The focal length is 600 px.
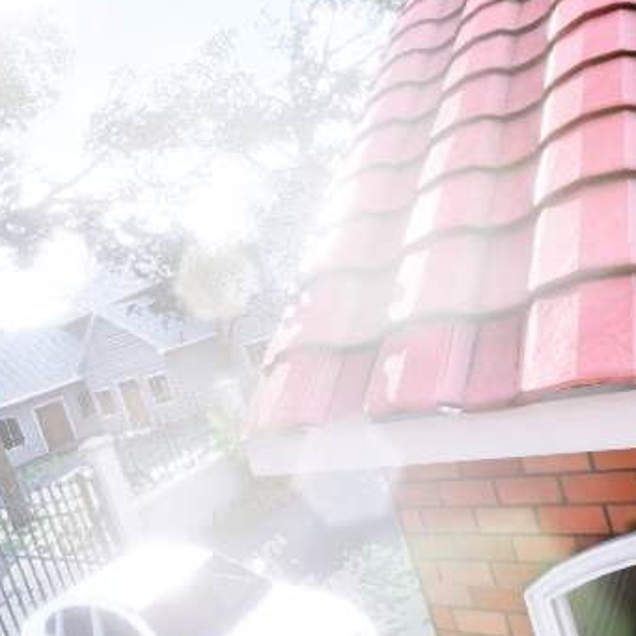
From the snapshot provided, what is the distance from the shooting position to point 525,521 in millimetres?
2415

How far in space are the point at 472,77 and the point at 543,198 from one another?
1217 mm

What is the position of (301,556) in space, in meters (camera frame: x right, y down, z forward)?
(-0.28, 3.68, 8.88)

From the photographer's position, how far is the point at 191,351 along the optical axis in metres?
24.4

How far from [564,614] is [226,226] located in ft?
78.7

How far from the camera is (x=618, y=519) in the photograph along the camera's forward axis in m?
2.22

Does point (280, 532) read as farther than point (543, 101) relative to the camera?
Yes

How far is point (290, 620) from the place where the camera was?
17.9 ft

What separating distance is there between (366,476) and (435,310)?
10.0 meters

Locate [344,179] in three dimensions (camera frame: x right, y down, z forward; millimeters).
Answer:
(127, -726, 3293)

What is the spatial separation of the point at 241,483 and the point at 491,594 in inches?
393

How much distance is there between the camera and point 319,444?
2.26 meters

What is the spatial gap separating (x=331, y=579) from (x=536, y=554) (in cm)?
613

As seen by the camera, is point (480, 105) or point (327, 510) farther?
point (327, 510)

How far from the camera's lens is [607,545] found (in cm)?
222

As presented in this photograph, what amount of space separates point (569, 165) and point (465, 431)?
3.35 ft

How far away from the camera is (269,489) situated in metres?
12.0

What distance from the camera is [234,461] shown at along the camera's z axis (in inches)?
472

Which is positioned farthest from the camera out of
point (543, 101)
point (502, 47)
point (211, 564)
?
point (211, 564)

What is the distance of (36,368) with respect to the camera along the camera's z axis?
27.8m

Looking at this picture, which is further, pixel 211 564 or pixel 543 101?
pixel 211 564

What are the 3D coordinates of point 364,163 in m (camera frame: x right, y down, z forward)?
(0.23, -0.79, 3.22)

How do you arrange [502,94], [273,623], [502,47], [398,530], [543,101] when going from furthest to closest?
[398,530]
[273,623]
[502,47]
[502,94]
[543,101]
